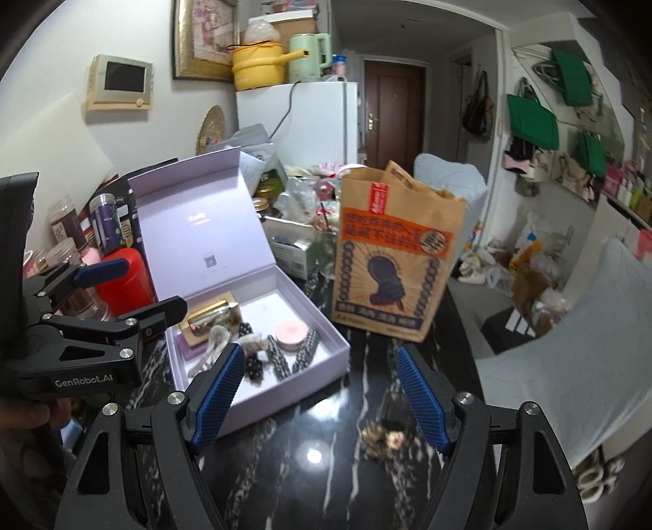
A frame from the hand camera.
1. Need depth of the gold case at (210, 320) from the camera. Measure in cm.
Roughly 34.3cm.
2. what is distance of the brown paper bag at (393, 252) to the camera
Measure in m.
Roughly 0.306m.
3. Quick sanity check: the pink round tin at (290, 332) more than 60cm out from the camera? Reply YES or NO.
NO.
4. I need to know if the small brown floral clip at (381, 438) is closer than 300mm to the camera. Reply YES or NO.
YES.
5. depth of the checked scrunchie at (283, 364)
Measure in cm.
Roughly 31.9cm.
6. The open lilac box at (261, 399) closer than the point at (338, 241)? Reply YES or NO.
YES.
